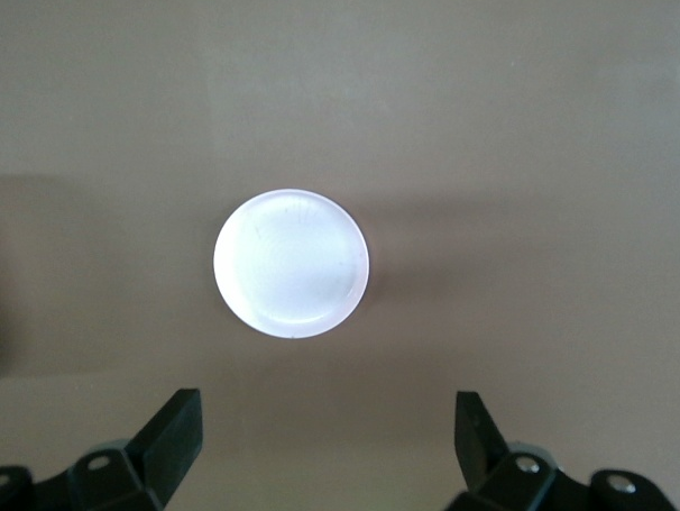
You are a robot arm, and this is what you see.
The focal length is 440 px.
> Give the along-axis distance from the fingertip plane to the pink plate seen at (290, 262). Use centimeters.
Estimated 37.3 centimetres.
> To grab the pink plate seen at (290, 262), do I steer left or right?
Left, as far as I can tell.
